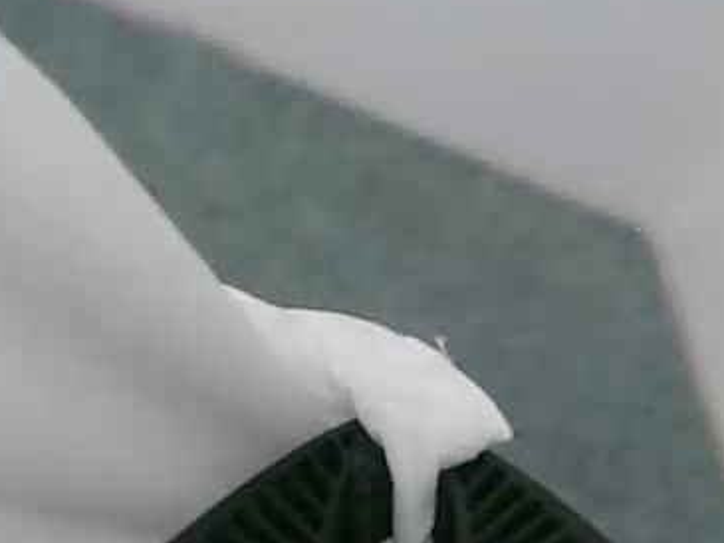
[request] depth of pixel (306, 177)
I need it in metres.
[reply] 0.562 m
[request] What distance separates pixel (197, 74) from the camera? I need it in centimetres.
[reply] 56.6 cm
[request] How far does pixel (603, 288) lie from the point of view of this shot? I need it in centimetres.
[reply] 66.0 cm
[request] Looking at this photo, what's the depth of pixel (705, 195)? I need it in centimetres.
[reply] 68.7 cm
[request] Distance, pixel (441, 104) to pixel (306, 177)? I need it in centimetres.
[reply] 13.7 cm
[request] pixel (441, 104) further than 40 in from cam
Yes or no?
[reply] No
